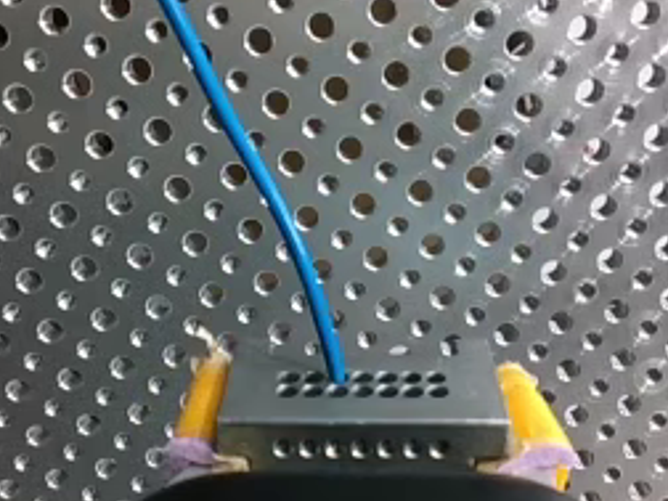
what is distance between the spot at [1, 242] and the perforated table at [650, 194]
about 22.4 centimetres
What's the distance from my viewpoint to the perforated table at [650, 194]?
about 27.2 centimetres
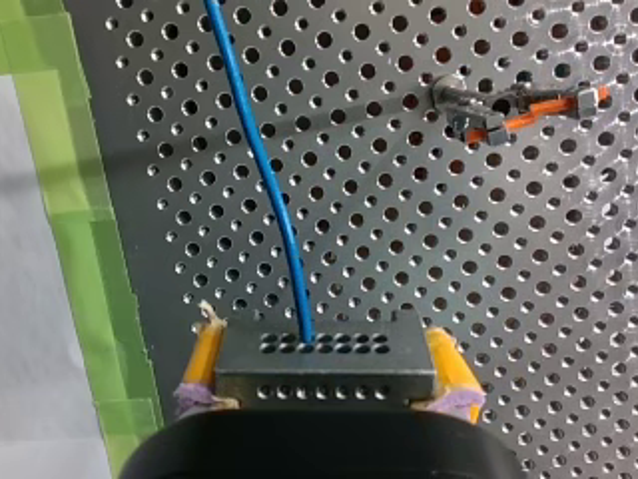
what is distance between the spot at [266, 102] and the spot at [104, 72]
about 9.0 centimetres
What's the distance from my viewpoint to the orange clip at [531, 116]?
about 17.3 centimetres
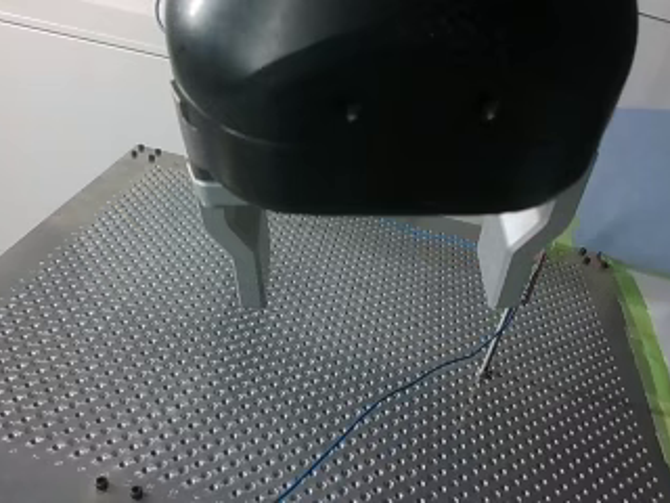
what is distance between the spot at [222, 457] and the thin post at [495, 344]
about 33.4 centimetres
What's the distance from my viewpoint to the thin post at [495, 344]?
about 72.4 centimetres
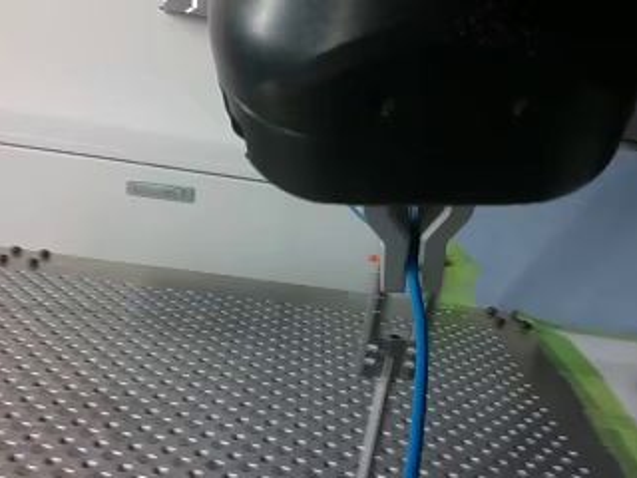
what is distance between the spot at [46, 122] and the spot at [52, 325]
about 85.4 centimetres
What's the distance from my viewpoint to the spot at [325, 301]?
about 65.5 centimetres
